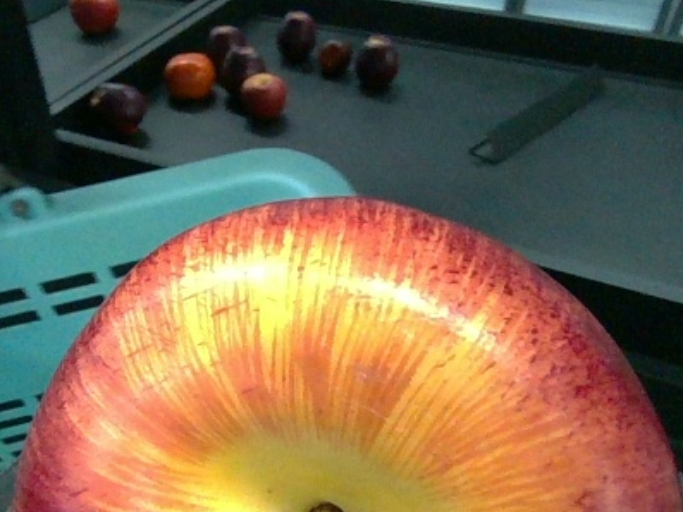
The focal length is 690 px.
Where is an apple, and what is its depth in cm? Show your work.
Position in the image: (343, 469)
Edge pixels: (23, 453), (671, 453)
Apparent size = 671 - 23 = 648 px
Real size: about 6.7 cm
Depth = focal length * real size / apparent size = 690 * 6.7 / 648 = 7.1 cm
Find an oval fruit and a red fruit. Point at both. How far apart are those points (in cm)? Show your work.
Oval fruit: at (190, 71), depth: about 115.1 cm
Red fruit: at (264, 93), depth: about 108.8 cm
Offset across the image: about 13.9 cm
Depth offset = 115.1 - 108.8 = 6.3 cm
Total distance = sqrt(offset across the image^2 + depth offset^2) = sqrt(13.9^2 + 6.3^2) = 15.3 cm
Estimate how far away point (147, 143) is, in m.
1.063
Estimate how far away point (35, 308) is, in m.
0.285
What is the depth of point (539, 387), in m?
0.063
